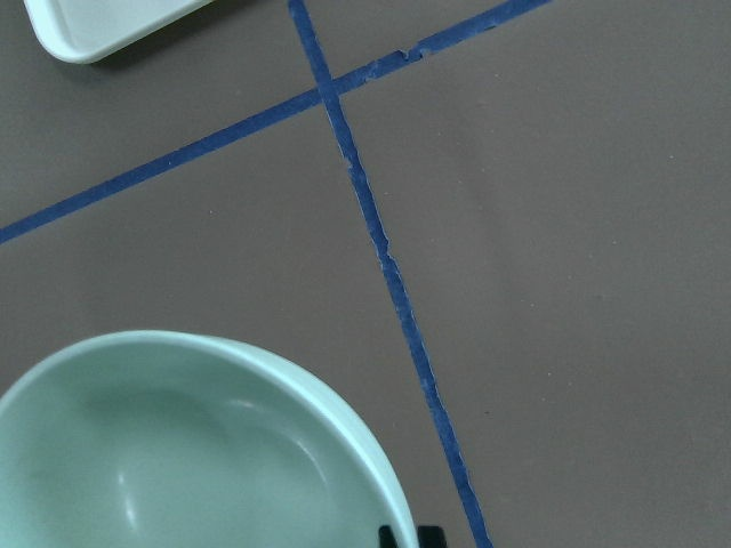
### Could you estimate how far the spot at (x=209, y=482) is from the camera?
7.7 in from the camera.

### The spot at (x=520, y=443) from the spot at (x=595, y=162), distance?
approx 6.6 in

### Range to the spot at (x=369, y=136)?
Approximately 12.4 in.

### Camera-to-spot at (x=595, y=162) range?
11.4 in.

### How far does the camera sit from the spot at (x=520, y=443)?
The spot at (x=520, y=443) sits about 12.4 in away.

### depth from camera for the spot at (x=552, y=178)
Maybe 11.6 in.

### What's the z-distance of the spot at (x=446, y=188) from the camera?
Depth: 12.1 in.

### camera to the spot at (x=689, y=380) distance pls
I'd estimate 11.4 in.

